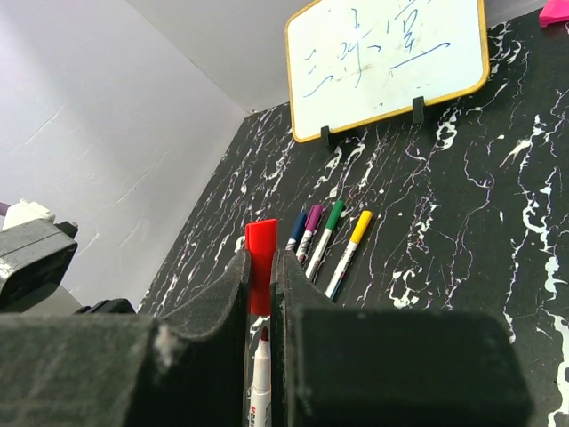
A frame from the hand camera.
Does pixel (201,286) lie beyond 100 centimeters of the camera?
Nope

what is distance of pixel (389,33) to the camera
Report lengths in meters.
Approx. 0.449 meters

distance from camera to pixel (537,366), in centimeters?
Approx. 23.5 centimeters

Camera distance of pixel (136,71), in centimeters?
Approx. 74.8 centimeters

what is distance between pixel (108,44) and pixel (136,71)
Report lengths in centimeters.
Approx. 6.9 centimeters

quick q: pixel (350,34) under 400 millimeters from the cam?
Nope

